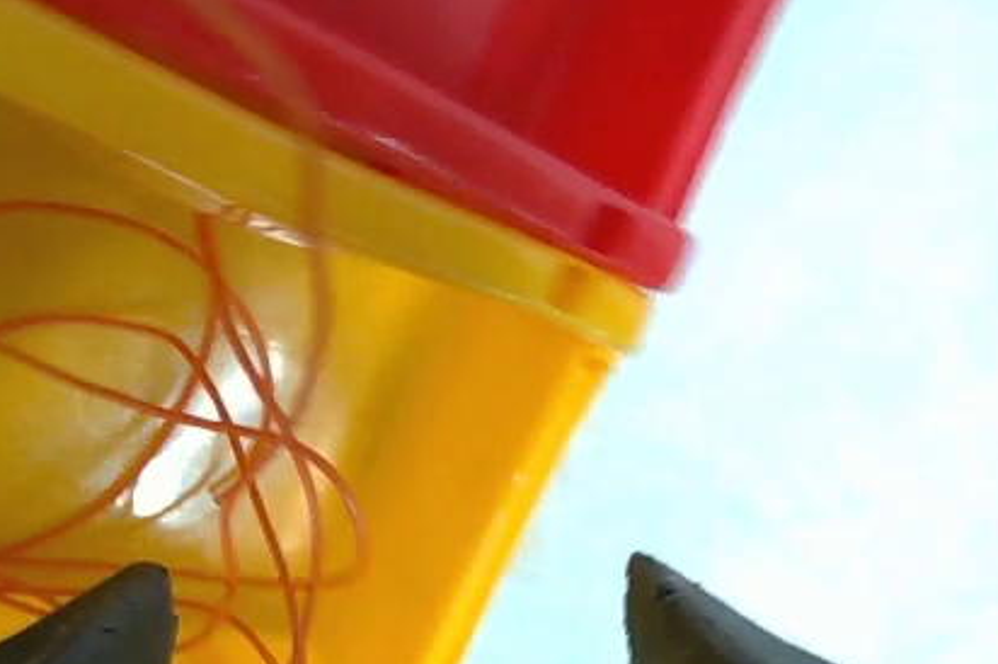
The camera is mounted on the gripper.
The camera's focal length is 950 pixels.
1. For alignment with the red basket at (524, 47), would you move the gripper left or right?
Right.
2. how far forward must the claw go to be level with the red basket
Approximately 119 mm.
